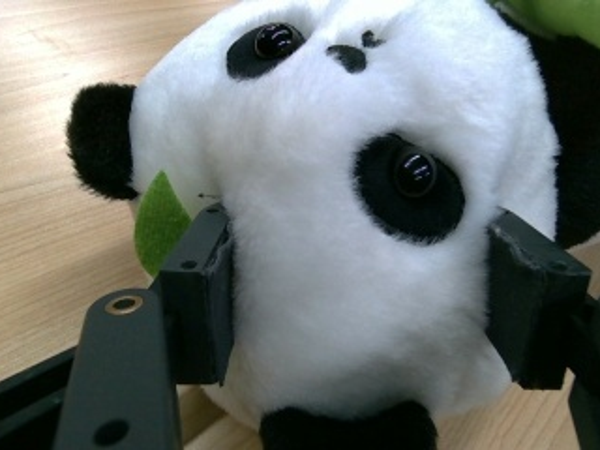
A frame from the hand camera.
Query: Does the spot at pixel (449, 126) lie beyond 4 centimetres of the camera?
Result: Yes
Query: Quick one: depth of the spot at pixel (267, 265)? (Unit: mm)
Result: 93
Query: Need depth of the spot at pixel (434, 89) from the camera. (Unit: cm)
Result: 8.9
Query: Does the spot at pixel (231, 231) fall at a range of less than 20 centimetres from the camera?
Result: Yes
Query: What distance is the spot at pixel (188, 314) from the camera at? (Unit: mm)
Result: 73
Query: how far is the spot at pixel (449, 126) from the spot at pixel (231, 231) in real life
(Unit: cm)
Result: 5.4
